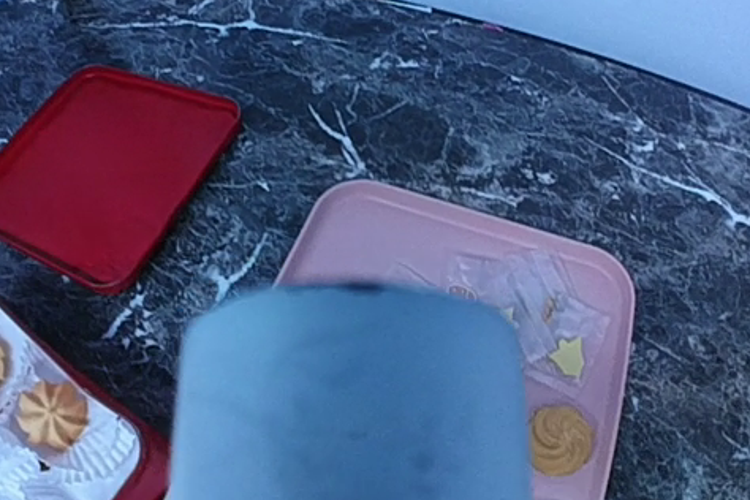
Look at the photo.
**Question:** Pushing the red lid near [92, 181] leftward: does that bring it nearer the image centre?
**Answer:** no

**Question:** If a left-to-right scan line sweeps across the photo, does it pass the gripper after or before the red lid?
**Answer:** after

